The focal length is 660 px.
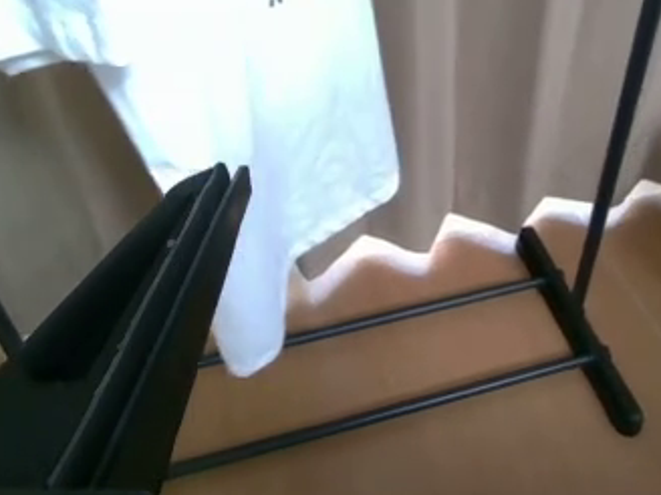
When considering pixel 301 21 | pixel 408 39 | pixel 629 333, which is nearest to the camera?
pixel 301 21

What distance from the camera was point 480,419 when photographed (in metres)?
0.948

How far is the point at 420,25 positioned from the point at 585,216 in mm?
570

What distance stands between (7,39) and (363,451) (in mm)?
726

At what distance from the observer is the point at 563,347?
1015 mm

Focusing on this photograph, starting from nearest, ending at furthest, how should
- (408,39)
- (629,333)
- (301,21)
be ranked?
(301,21)
(408,39)
(629,333)

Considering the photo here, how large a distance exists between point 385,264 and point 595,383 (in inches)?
16.49

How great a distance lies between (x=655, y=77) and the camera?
981 mm

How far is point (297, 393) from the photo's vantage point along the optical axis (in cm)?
102.4

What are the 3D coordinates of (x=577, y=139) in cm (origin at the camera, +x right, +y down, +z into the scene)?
(43.0, -18.9, 109.4)

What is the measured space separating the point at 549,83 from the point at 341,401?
0.573 meters

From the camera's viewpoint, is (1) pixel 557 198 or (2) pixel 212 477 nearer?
(2) pixel 212 477

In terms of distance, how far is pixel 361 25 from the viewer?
669mm

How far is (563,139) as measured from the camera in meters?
1.098

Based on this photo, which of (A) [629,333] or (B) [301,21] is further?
(A) [629,333]

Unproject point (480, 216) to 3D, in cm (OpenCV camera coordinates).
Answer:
(27.6, -5.9, 118.6)

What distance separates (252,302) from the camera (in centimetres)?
65.3

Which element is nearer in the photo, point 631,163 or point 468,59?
point 468,59

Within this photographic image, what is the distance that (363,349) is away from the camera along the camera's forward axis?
106.7 centimetres

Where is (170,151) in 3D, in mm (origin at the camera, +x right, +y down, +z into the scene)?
(-100, -62, 437)

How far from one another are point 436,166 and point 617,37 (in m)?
0.346

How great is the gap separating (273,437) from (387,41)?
0.572m

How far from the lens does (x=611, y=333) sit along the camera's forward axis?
1021 mm
